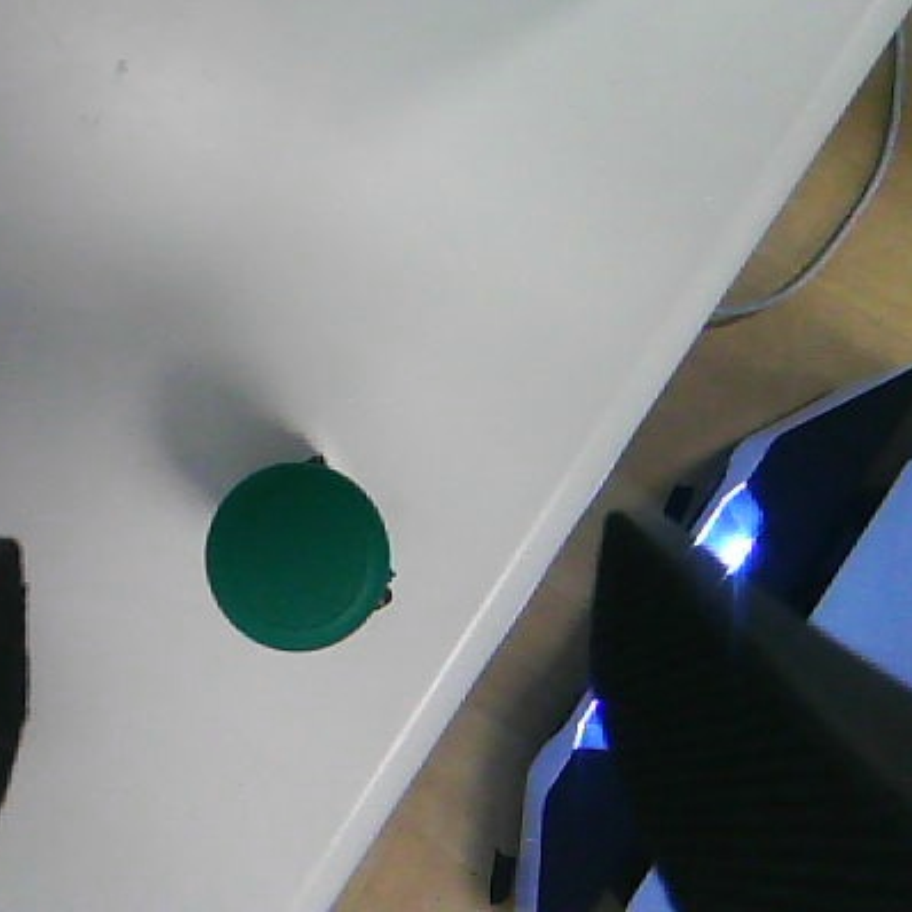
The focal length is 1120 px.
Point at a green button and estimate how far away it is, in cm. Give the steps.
Location: (296, 535)
Endpoints: (232, 622), (363, 490)
Span in the image = sqrt((363 - 232)**2 + (622 - 490)**2) = 186 px
Real span ~ 3.7 cm
Depth = focal length * real span / span in the image = 1120 * 3.7 / 186 = 22.3 cm
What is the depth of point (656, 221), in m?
0.31
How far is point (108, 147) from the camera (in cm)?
32.7
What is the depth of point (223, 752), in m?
0.30
